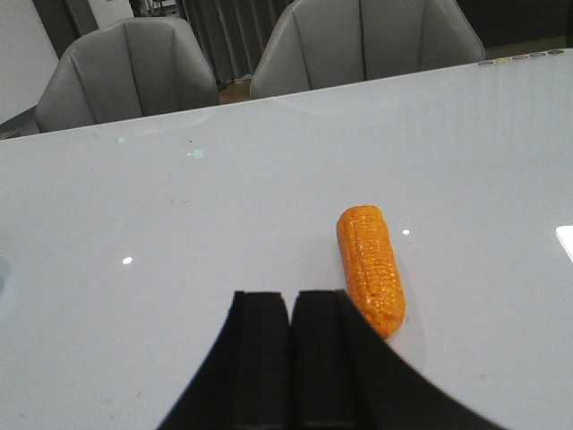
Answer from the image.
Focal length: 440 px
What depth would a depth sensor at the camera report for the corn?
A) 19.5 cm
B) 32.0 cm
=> B
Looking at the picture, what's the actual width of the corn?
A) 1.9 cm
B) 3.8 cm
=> B
